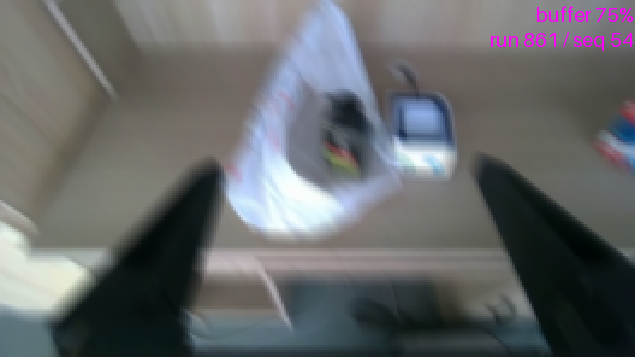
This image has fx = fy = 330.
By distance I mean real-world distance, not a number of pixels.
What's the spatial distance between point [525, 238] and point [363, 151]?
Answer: 15.8 inches.
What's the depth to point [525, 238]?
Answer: 3.8 inches.
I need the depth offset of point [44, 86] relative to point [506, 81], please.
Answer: -5.9 inches.
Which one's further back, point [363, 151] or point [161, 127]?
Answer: Point [161, 127].
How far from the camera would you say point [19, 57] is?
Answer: 18.9 inches.
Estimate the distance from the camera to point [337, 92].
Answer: 22.6 inches.
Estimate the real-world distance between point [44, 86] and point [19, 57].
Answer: 2.0 inches.
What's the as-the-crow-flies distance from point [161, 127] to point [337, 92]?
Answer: 12.4 inches.
